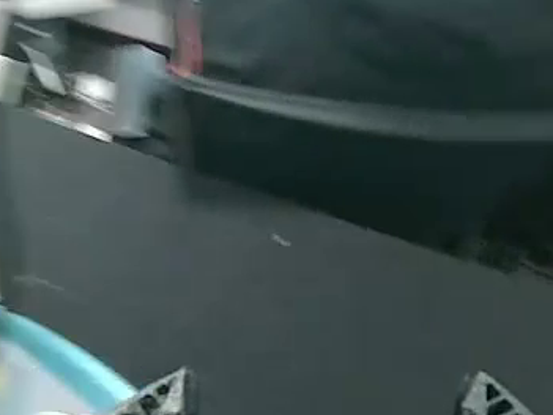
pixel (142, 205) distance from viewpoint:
56cm
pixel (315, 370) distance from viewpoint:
42cm
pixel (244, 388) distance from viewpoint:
41cm
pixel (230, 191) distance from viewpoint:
58cm
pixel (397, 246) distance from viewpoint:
52cm
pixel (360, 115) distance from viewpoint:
59cm
